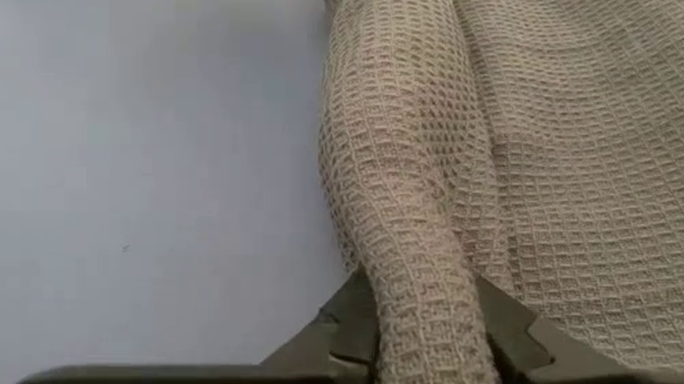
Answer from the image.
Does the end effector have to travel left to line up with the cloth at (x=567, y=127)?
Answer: no
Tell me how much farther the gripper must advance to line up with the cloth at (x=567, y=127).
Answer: Ignoring sideways offset, the cloth at (x=567, y=127) is ahead of the fingertips along the approach axis by 2.3 in.
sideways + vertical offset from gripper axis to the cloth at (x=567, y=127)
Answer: Aligning the claw with the cloth at (x=567, y=127) in the tool frame takes 2.2 in to the right and 0.9 in up.
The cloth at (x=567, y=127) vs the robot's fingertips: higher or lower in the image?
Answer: In the image, the cloth at (x=567, y=127) appears higher than the robot's fingertips.
